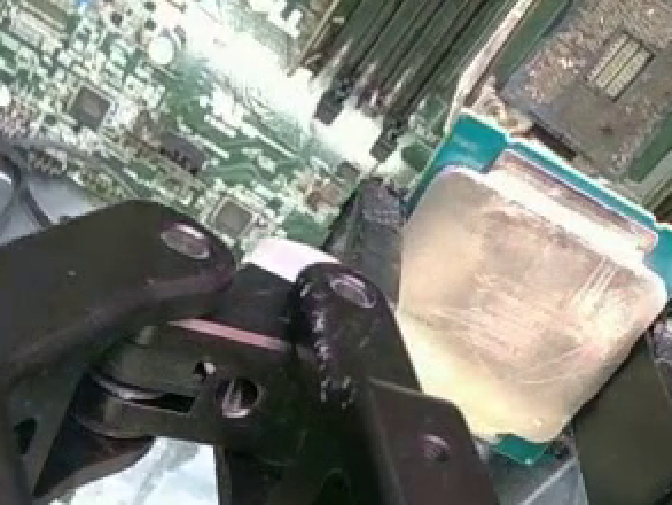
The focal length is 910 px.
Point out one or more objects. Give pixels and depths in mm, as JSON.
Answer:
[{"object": "cpu", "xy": [528, 299], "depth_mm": 140}]

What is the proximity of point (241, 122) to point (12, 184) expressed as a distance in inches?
3.45

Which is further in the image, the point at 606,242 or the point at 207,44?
the point at 207,44

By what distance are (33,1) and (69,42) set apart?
0.050ft

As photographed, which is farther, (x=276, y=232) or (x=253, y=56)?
(x=276, y=232)

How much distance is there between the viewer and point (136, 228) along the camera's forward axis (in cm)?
10.5

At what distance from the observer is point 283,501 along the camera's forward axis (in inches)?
3.87

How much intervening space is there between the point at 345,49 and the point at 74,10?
0.085 m

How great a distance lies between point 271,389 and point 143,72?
0.223m

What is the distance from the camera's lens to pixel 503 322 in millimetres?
143

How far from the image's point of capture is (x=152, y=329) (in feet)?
0.329

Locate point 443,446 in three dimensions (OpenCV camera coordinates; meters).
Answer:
(0.010, 0.019, 0.086)

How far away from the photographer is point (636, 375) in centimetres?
14.0

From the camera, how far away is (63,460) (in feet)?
0.316

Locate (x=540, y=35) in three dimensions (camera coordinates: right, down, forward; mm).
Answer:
(63, -67, 285)

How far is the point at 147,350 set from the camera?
101 mm

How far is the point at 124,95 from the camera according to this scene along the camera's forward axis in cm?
31.5

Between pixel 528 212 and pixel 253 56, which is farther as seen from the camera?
pixel 253 56
